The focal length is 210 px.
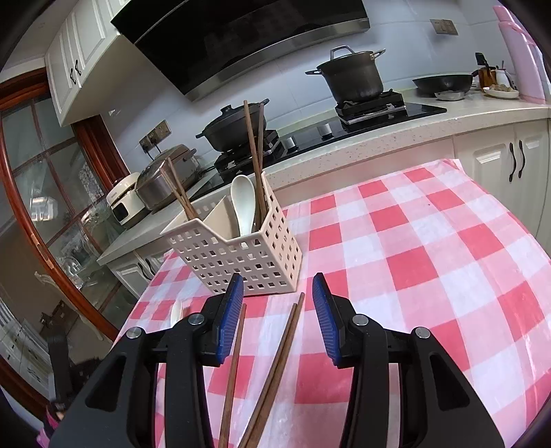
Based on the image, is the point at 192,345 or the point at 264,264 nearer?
the point at 192,345

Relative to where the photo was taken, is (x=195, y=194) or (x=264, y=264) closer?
(x=264, y=264)

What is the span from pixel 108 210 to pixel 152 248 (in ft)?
3.243

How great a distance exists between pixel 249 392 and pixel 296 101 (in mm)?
1028

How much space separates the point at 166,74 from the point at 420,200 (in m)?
1.032

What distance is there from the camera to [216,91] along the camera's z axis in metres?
0.864

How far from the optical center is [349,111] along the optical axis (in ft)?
1.780

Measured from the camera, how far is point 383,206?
0.341 metres

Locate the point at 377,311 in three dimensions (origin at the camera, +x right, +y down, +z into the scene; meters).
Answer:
(0.108, 0.089, 0.198)

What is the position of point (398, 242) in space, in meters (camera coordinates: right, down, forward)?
(0.168, 0.020, 0.260)

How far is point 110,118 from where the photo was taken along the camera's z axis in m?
0.963

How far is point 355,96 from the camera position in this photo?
53.0 cm

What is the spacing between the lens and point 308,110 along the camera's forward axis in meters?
0.879

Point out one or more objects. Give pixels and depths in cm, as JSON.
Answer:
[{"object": "stone counter", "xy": [379, 145], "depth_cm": 38.0}, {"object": "single chopstick", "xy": [234, 365], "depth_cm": 21.4}, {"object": "steel cooker", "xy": [150, 187], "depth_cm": 77.4}]

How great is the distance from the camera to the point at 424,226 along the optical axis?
25.6 cm

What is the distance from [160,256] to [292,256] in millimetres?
634

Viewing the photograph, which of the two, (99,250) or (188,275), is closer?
(188,275)

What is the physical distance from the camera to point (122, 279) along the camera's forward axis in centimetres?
90.4
